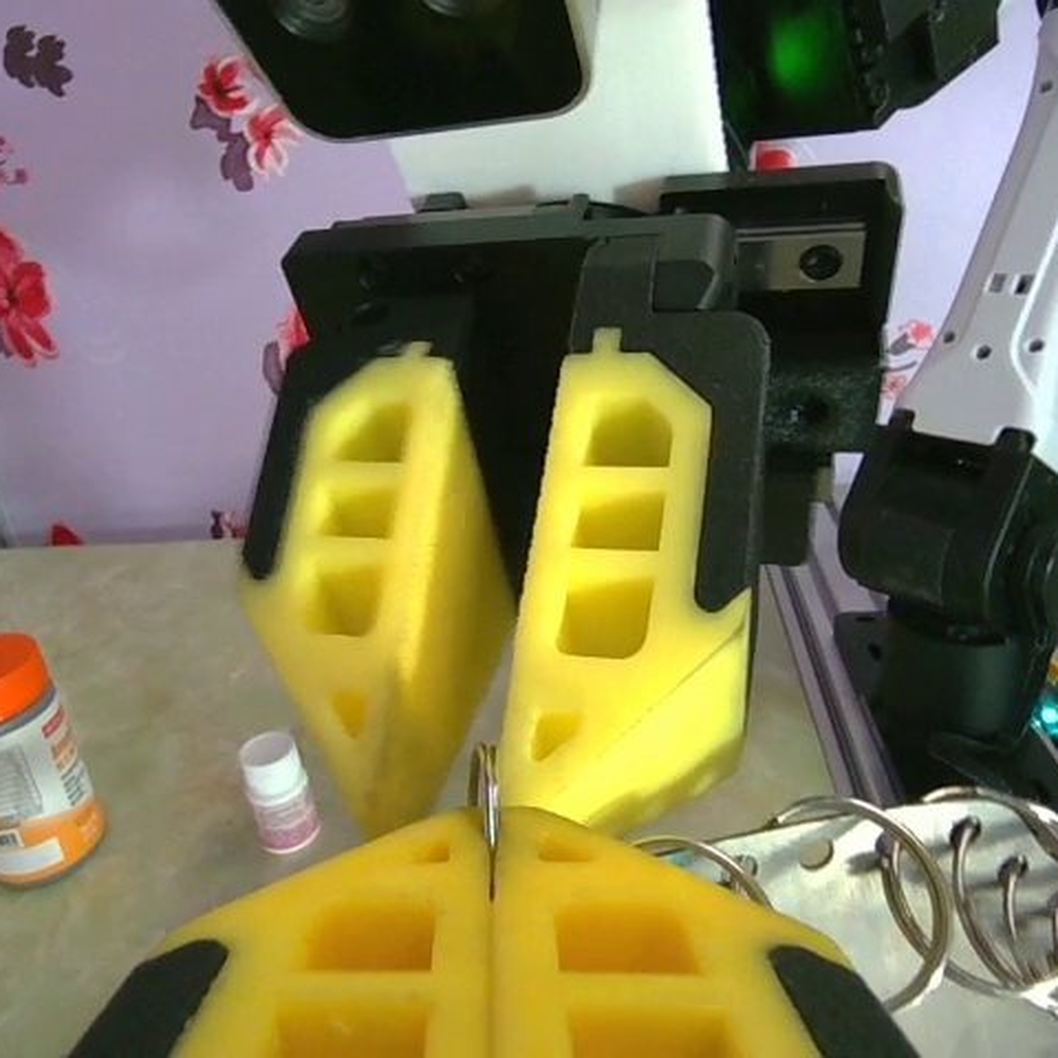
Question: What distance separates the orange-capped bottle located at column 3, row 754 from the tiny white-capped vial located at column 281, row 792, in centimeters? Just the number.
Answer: 11.8

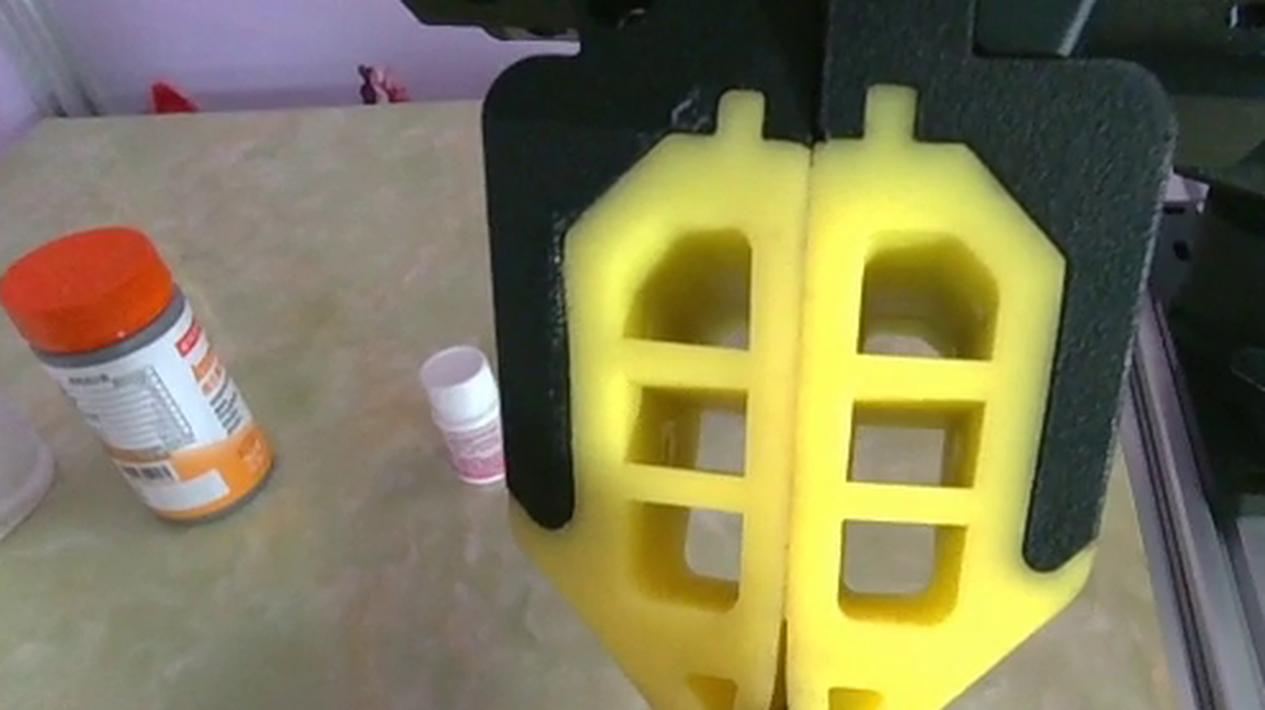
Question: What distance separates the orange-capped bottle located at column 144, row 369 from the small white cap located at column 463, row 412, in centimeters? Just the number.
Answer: 11.1

